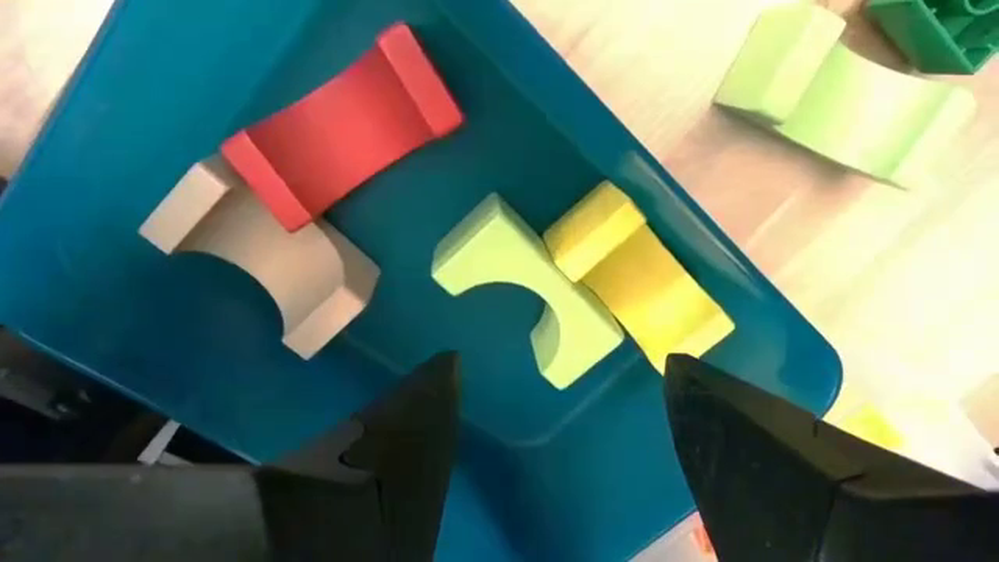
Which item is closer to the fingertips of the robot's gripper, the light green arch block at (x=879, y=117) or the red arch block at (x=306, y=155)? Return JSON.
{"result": "red arch block"}
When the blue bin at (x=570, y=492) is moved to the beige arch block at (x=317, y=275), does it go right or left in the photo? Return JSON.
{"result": "left"}
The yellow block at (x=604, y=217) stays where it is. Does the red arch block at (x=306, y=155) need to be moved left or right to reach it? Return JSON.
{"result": "right"}
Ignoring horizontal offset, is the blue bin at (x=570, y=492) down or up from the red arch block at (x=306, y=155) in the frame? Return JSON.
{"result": "down"}
